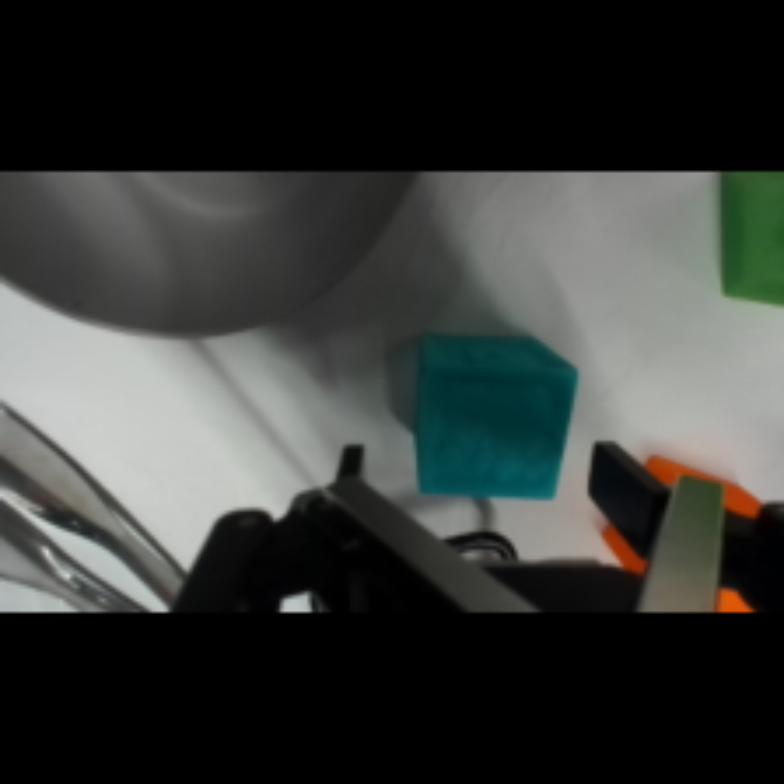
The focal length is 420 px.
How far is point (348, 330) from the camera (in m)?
0.203
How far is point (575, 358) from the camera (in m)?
0.207
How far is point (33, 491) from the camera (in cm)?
20.9
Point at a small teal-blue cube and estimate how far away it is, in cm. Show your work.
Pixel: (495, 418)
Edges: (417, 412), (567, 420)
Apparent size = √((567 − 417)² + (420 − 412)²) = 150 px
Real size ≈ 5.7 cm
Depth = focal length × real size / apparent size = 420 × 5.7 / 150 = 16.0 cm
